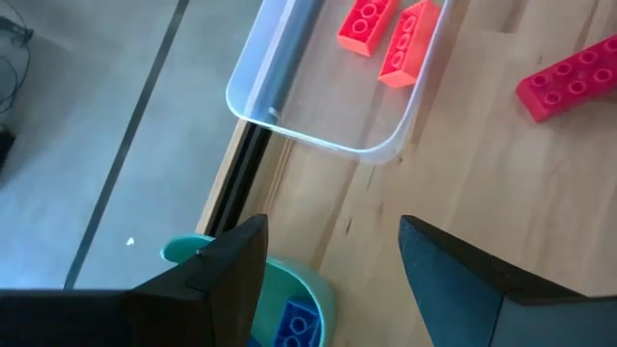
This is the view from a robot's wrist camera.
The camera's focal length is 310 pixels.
> Is the blue block at (299, 333) left or right of the gripper, and by how much (centimetres)? Return JSON. Use signs: + is right.
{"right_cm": -2.0}
> where's the red block at (579, 78) from the tool tip, lateral vertical and depth
Give it in centimetres. Return JSON. Use signs: + is right and up and forward.
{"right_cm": 17.9, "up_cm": 4.6, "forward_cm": 13.2}
> The orange block at (408, 47) is on the left or the right of the end effector? Return JSON.
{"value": "right"}
> Given the gripper's current pointing direction, how far ahead of the fingertips is the orange block at (408, 47) (centimetres)? Return JSON.
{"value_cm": 17.6}
> How far up or down in the gripper frame must the TCP shift to be aligned with the orange block at (408, 47) (centimetres)? Return JSON. Count up as positive.
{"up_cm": 6.7}
> In the wrist camera, up or down from the end effector centerline, how far is the blue block at (299, 333) (centimetres)? Return JSON. Use signs: + is up.
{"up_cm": -14.9}
